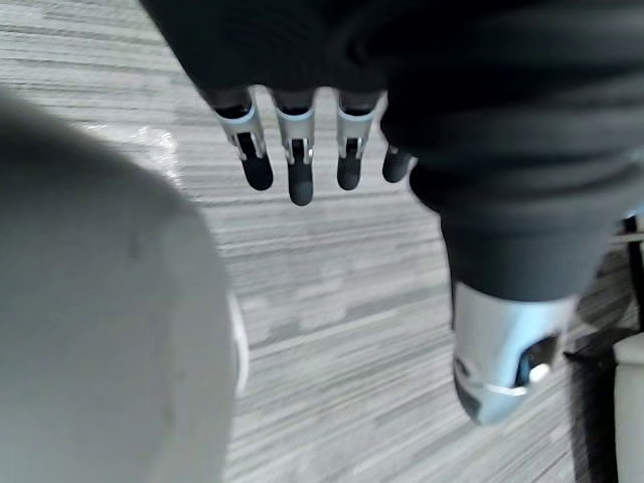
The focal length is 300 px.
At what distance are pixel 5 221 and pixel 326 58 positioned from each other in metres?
0.113

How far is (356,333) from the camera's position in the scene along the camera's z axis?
68.2cm

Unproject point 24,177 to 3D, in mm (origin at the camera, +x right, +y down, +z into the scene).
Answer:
(-110, -26, 108)

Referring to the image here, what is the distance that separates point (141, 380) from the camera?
0.340 feet

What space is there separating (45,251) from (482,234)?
0.128 metres

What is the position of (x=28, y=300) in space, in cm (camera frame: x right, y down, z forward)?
(-9.1, 1.5, 9.1)

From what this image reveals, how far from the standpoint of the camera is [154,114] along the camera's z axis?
0.522 metres

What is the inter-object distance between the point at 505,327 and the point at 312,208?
606 millimetres

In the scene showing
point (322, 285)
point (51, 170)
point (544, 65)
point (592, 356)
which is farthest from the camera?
point (592, 356)

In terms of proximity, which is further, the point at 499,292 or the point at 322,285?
the point at 322,285

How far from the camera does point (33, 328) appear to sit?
90 millimetres

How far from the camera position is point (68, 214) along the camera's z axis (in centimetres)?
11.3

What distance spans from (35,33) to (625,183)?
71.7cm

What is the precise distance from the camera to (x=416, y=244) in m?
0.792

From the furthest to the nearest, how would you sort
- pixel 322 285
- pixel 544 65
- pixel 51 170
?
pixel 322 285 > pixel 51 170 > pixel 544 65

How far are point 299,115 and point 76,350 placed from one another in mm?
113

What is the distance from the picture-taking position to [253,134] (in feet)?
0.430

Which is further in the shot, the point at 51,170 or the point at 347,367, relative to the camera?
the point at 347,367

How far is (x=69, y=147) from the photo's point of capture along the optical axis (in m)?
0.133

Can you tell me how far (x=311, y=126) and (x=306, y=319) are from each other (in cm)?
53.0

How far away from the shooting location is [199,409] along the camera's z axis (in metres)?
0.114

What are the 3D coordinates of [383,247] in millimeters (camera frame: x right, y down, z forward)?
(129, -7, 741)

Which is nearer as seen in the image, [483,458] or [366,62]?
[366,62]
